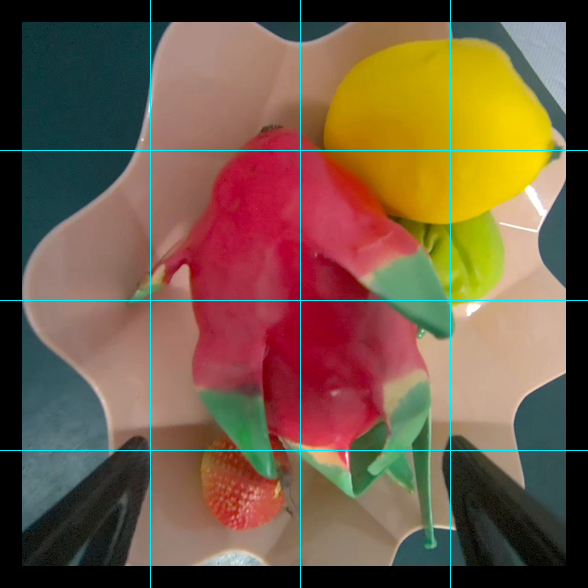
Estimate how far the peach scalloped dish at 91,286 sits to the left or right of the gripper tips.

left: 7.4 centimetres

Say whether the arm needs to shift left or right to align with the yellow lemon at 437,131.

right

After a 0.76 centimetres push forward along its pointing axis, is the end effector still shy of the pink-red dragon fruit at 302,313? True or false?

true

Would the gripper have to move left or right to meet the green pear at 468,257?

right

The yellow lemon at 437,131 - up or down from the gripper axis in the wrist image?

up

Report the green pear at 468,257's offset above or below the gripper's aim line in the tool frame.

up: 3.9 centimetres

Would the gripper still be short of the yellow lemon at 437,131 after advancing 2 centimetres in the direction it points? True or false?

true

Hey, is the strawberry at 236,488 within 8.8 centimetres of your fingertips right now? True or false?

true

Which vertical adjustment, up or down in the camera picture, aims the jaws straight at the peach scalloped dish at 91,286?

up

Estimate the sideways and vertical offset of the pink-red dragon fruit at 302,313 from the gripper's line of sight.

right: 0.3 centimetres and up: 3.9 centimetres

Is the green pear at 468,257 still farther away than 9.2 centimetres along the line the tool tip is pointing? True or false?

false

